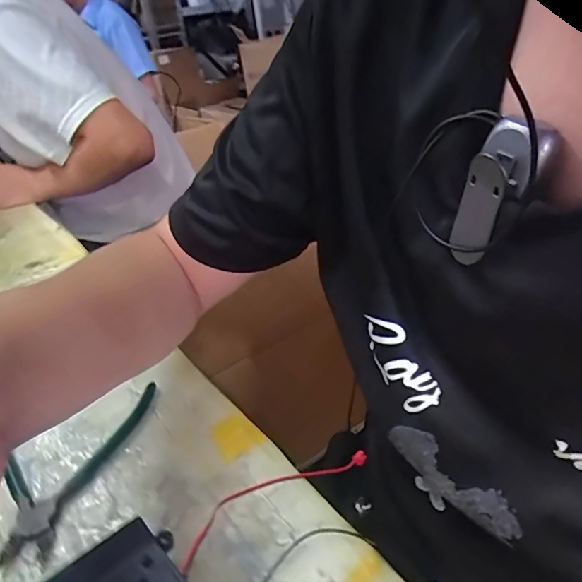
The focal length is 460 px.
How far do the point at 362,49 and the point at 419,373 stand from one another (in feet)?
0.548

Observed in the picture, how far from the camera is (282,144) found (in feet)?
0.914

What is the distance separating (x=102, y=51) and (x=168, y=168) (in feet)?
0.739

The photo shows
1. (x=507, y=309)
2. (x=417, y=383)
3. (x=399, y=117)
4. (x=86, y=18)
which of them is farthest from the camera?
(x=86, y=18)

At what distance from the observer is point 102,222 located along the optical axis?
92.8 cm

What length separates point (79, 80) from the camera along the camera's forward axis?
0.657 meters

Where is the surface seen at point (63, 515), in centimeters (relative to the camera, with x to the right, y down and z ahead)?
(-14.7, 14.5, 29.6)

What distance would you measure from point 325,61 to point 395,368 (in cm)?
16.6

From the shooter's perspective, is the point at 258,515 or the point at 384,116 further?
the point at 258,515

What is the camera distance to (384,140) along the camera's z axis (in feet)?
0.722

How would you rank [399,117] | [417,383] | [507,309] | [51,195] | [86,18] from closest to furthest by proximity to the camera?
[507,309] < [399,117] < [417,383] < [51,195] < [86,18]

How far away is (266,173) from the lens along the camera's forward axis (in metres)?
0.286

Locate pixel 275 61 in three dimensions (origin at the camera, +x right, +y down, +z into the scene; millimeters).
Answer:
(-10, -143, 285)

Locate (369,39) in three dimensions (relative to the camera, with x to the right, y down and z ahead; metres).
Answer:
(0.039, -0.124, 0.226)

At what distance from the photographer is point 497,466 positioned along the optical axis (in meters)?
0.227

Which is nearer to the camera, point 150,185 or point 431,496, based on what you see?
point 431,496

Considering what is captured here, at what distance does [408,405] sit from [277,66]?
214mm

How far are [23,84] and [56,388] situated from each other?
667 millimetres

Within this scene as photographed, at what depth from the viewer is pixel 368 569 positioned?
0.822 feet

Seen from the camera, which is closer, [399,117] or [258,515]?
[399,117]

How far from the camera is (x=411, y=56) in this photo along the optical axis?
0.211 meters

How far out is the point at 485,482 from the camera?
23.3cm

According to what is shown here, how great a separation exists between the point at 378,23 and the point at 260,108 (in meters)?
0.087
